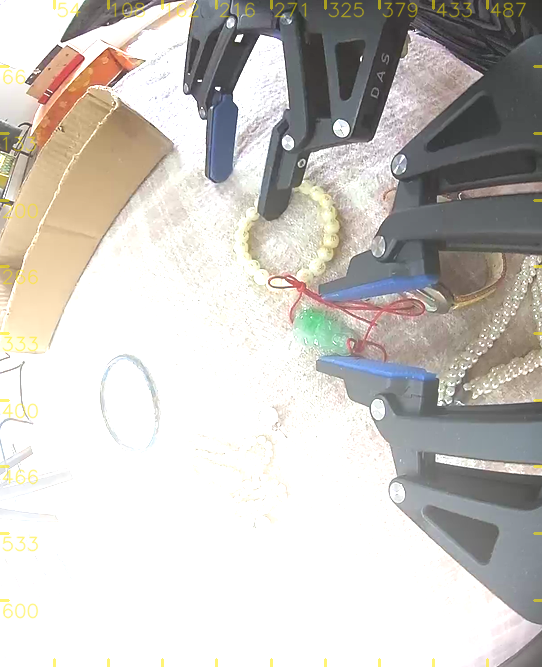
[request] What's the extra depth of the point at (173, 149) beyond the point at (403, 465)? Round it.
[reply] 4 inches
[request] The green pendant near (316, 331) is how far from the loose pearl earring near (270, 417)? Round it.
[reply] 2 inches
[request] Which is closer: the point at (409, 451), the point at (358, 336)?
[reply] The point at (409, 451)
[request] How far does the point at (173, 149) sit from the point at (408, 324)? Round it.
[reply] 8 inches
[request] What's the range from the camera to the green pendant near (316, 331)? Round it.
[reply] 5 inches
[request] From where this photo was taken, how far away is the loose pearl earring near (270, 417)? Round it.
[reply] 5 inches
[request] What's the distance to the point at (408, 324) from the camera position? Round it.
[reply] 4 inches
